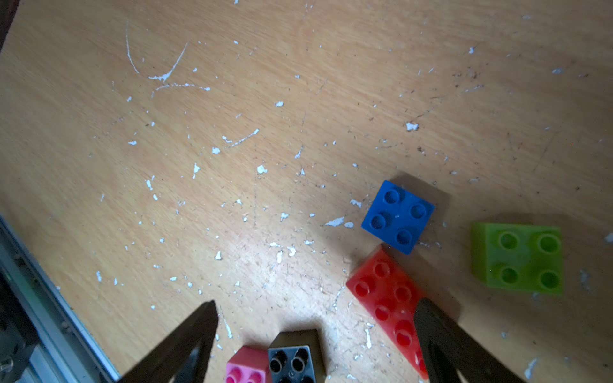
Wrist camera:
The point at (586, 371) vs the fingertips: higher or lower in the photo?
In the photo, the point at (586, 371) appears lower than the fingertips.

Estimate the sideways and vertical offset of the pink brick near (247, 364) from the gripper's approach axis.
The gripper should go 4 cm left and 8 cm down.

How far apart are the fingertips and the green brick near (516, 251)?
The green brick near (516, 251) is 11 cm away.

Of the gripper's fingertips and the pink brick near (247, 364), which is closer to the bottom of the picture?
The pink brick near (247, 364) is nearer the bottom of the picture than the gripper's fingertips.

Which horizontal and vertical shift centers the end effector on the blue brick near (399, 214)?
Slide 5 cm right and 2 cm up.

